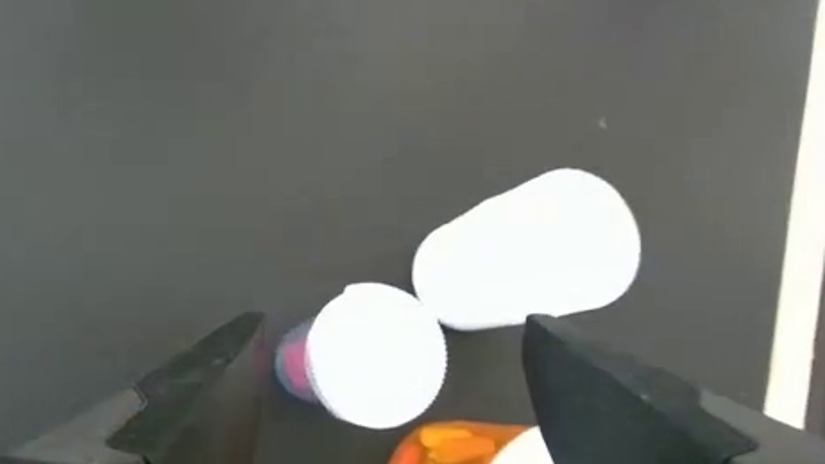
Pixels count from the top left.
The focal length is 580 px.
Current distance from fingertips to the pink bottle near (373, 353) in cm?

0.6 cm

